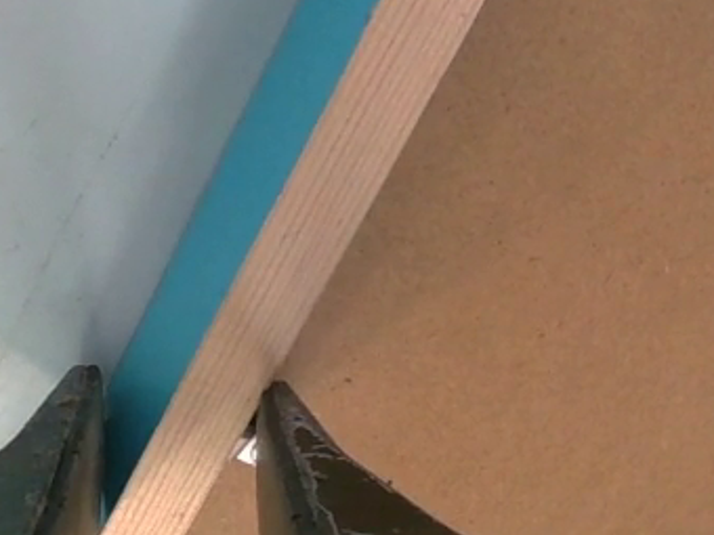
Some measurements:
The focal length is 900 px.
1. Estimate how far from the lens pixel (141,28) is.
The estimated depth of pixel (141,28) from the camera is 120 millimetres.
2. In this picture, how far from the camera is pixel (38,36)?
Measured from the camera, pixel (38,36) is 114 millimetres away.
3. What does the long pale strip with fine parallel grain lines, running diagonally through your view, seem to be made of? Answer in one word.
Wood
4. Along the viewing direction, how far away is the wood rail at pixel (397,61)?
In this image, the depth of the wood rail at pixel (397,61) is roughly 125 millimetres.
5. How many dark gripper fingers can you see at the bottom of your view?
Two dark gripper fingers are visible.
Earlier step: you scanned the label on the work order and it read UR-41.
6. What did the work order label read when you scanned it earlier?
The work order label read UR-41.
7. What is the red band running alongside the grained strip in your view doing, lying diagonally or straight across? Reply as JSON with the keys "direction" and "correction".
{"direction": "diagonally", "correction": "The band is blue, not red."}
